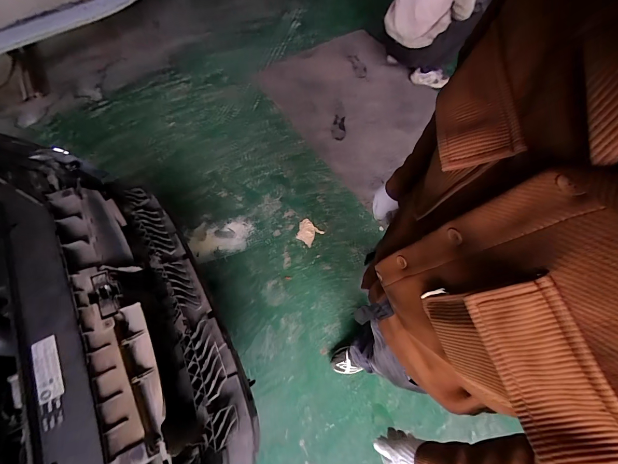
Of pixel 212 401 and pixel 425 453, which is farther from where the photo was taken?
pixel 212 401

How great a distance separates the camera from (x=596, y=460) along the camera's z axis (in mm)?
168

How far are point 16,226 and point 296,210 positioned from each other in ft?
3.662

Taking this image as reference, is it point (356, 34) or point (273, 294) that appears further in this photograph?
point (356, 34)

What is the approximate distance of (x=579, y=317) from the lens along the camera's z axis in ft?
0.574

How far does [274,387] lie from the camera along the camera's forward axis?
1274 millimetres

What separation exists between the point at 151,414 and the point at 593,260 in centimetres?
79.8

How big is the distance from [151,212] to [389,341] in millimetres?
915

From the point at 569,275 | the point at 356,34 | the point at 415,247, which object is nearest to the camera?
the point at 569,275

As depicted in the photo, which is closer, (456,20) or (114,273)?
(114,273)

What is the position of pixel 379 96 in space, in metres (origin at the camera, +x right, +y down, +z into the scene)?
(0.462, -0.888, 1.932)

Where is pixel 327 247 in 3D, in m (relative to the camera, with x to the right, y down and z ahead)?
(0.100, 0.083, 1.547)

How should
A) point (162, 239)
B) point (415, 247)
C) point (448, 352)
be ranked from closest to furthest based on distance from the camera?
point (448, 352), point (415, 247), point (162, 239)

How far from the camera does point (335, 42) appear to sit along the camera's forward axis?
2.199 metres

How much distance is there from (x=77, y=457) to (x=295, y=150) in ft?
5.314

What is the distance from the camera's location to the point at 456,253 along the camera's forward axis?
0.266 metres

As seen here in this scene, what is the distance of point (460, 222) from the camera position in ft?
0.824

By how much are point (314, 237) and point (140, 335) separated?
38.68 inches

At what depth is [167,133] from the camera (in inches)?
76.83

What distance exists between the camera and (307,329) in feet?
4.548

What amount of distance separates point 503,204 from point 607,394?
0.410ft

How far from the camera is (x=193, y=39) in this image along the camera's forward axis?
7.429 feet

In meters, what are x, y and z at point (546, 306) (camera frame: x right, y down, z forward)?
(0.151, 0.047, 0.186)
